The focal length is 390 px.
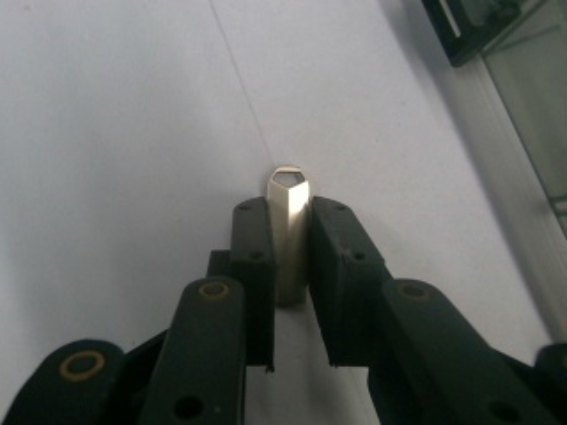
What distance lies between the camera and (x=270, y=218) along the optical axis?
0.290 feet

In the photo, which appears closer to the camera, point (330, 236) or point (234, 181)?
point (330, 236)

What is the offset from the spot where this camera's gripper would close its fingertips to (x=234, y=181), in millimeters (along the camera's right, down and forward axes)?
(-15, -16, 1)

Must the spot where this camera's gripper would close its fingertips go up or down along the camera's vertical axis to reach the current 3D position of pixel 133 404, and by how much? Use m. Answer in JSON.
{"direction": "down", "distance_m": 0.023}

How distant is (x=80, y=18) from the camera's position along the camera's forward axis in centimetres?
11.7

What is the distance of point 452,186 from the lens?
11.4 centimetres

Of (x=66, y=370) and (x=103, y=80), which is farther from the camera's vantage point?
(x=103, y=80)

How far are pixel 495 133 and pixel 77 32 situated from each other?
13.0 cm

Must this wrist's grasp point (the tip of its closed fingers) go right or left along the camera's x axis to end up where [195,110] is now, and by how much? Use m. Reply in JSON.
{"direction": "left", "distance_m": 0.027}

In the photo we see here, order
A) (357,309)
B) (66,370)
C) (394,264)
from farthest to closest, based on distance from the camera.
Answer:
(394,264)
(357,309)
(66,370)

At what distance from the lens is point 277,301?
97mm

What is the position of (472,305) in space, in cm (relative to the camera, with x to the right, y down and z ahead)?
(5.2, 2.6, 11.1)

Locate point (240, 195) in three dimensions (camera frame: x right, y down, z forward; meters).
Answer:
(-0.013, -0.005, 0.113)

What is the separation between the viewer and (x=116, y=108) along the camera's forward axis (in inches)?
4.52

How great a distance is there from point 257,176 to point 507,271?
0.075 meters

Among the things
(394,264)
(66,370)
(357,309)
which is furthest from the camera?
(394,264)

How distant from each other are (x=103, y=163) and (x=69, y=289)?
39 mm

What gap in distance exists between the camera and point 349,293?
0.073 m

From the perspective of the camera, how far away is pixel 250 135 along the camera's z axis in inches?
4.51

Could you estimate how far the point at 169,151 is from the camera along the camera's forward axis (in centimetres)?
11.4

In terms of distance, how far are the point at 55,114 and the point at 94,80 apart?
0.63 inches

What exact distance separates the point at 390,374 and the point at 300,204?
4.1 cm

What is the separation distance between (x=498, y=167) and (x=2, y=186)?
0.486 feet

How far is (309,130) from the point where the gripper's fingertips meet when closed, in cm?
3.2

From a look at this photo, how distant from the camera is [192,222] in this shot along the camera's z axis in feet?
0.369

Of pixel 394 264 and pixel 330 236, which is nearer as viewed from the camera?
pixel 330 236

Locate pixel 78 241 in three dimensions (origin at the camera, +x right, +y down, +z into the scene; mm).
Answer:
(-62, 9, 111)
